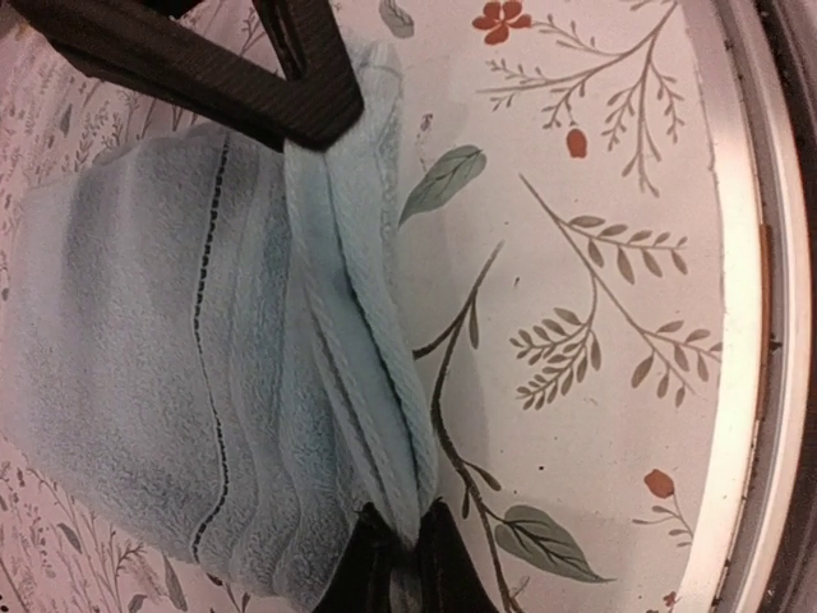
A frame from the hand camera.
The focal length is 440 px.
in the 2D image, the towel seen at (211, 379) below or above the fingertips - Above.
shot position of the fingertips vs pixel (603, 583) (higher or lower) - Higher.
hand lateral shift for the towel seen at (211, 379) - 2.5 in left.
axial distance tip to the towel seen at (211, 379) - 1.7 in.
